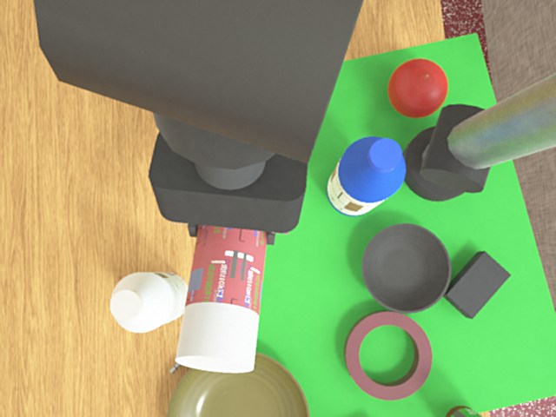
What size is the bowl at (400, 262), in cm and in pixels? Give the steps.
Real size ≈ 11.4 cm
Edges: (374, 236), (438, 301)
Size in pixels = √((438 − 374)² + (301 − 236)²) = 91 px
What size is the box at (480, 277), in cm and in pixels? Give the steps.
Real size ≈ 7.9 cm
Edges: (455, 307), (495, 261)
Size in pixels = √((495 − 455)² + (307 − 261)²) = 61 px
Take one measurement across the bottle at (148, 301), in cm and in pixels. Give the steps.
Real size ≈ 6.2 cm
Edges: (148, 272), (148, 330)
Size in pixels = 330 − 272 = 58 px
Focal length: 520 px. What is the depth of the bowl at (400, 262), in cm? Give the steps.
Depth = focal length × real size ÷ size in pixels = 520 × 11.4 ÷ 91 = 65.1 cm
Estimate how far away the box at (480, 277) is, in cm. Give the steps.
Depth = focal length × real size ÷ size in pixels = 520 × 7.9 ÷ 61 = 67.3 cm
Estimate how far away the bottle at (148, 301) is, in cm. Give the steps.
Depth = focal length × real size ÷ size in pixels = 520 × 6.2 ÷ 58 = 55.6 cm
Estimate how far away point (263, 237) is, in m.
0.434
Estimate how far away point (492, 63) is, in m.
1.385
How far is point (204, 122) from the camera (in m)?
0.225
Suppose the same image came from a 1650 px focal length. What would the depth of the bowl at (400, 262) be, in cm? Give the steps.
Depth = focal length × real size ÷ size in pixels = 1650 × 11.4 ÷ 91 = 206.7 cm
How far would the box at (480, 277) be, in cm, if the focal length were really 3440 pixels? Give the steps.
Depth = focal length × real size ÷ size in pixels = 3440 × 7.9 ÷ 61 = 445.5 cm
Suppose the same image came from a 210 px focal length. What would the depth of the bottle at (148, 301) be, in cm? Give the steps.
Depth = focal length × real size ÷ size in pixels = 210 × 6.2 ÷ 58 = 22.4 cm
